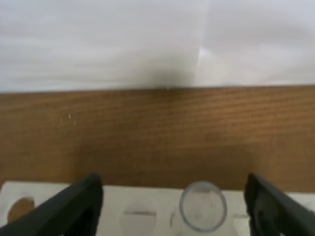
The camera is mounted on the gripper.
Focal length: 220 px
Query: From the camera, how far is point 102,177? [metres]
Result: 0.22 m from the camera.
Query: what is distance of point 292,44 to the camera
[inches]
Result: It's roughly 8 in from the lens.
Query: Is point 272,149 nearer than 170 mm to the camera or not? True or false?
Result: false
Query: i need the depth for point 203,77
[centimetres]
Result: Its depth is about 25 cm.
